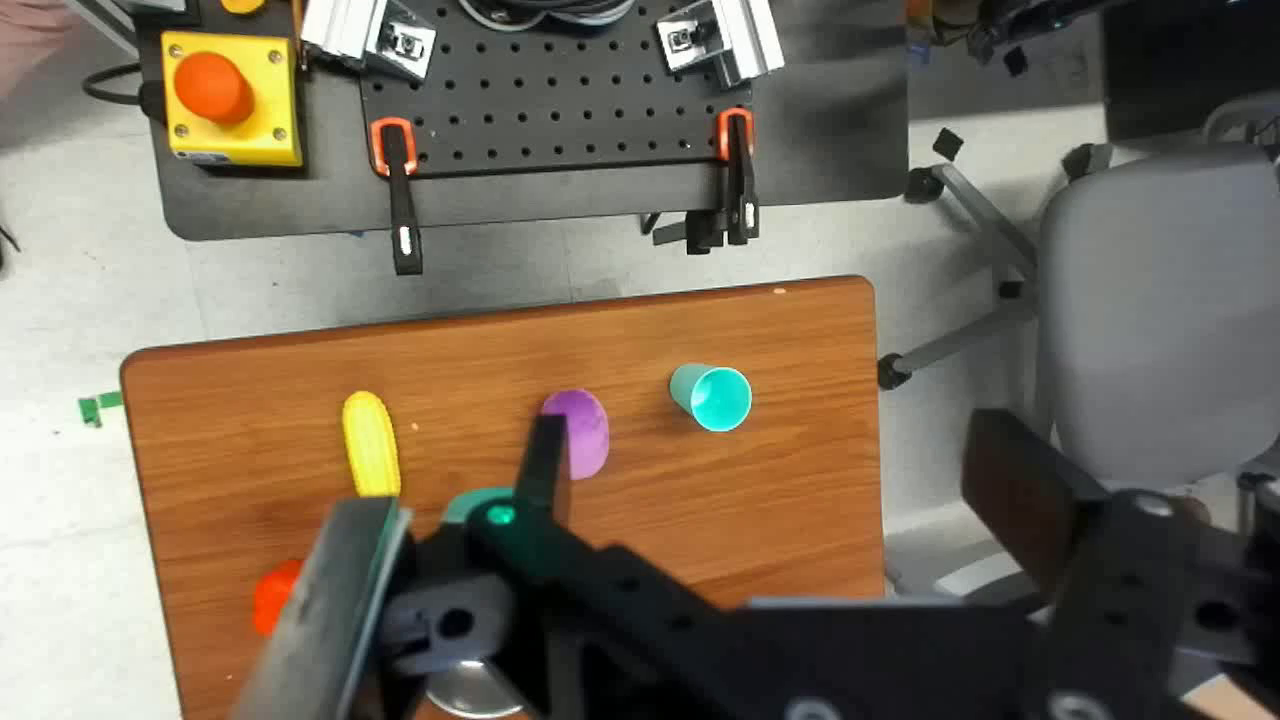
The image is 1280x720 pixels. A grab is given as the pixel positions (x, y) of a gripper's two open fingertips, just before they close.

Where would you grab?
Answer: [[699, 166], [764, 183]]

